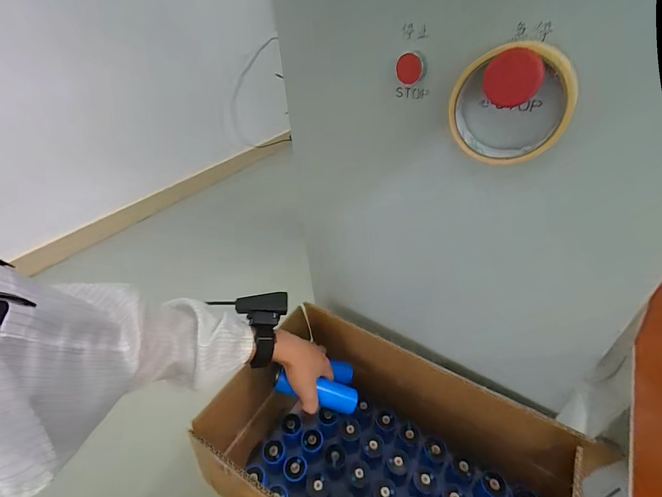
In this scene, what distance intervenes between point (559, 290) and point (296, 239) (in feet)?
1.795

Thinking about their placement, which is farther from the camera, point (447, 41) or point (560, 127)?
point (447, 41)

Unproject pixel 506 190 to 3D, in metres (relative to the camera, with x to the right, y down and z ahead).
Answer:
(0.290, -0.095, 0.538)

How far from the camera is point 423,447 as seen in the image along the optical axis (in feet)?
1.886

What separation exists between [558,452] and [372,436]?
28.4 cm

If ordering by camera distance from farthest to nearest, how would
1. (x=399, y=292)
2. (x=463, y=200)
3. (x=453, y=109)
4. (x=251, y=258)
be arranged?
(x=399, y=292) → (x=251, y=258) → (x=463, y=200) → (x=453, y=109)

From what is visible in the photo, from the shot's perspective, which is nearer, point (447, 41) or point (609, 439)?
point (447, 41)

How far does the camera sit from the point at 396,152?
408 mm

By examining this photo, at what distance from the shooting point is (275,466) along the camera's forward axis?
0.562m

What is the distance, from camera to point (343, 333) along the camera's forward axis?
0.569 meters

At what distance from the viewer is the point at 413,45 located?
0.304 meters

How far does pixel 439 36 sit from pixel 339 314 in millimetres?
430

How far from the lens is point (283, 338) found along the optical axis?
45.4 centimetres

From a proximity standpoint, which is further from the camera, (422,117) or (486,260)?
(486,260)

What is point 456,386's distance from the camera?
0.485 meters

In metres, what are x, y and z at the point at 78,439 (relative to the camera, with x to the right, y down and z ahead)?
(-0.185, 0.140, 0.239)

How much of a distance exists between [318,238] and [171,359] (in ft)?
0.971

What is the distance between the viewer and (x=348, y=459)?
1.920 ft

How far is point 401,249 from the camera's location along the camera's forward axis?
24.62 inches

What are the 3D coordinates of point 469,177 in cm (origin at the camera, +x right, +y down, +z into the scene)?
(21.3, -10.9, 50.1)

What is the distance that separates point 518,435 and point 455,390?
0.342ft

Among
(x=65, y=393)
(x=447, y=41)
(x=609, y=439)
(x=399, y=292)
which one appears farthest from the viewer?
(x=399, y=292)

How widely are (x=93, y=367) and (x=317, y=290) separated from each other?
460 millimetres
